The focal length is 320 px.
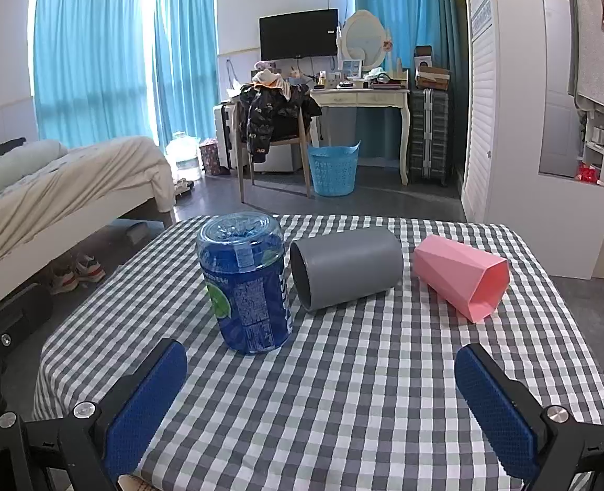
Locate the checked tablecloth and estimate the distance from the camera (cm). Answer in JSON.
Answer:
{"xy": [322, 421], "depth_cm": 20.7}

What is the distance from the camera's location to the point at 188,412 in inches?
8.55

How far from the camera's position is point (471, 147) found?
1.650m

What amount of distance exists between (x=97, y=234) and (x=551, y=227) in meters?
2.518

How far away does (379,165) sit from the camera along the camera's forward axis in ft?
8.870

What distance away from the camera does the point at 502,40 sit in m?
0.808

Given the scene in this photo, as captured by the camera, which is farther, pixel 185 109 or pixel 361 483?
pixel 185 109

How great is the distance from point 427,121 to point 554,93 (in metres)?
1.286

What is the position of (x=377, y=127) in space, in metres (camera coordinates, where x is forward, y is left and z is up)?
(2.555, -0.625, 1.003)

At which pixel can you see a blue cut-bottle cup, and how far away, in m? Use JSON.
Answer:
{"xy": [247, 285], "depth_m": 0.239}

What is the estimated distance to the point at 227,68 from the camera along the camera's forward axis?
288.7 cm

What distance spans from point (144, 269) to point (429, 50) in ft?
8.698

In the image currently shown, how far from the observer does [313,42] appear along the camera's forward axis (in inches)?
94.96

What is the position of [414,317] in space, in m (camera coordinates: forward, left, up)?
(0.299, -0.110, -0.071)

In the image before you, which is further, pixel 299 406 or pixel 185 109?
pixel 185 109

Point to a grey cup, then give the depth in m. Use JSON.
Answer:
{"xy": [349, 267], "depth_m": 0.298}

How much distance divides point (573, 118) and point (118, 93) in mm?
3833

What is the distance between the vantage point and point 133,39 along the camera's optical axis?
2.763 metres

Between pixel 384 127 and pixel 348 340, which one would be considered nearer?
pixel 348 340

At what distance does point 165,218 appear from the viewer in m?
1.820
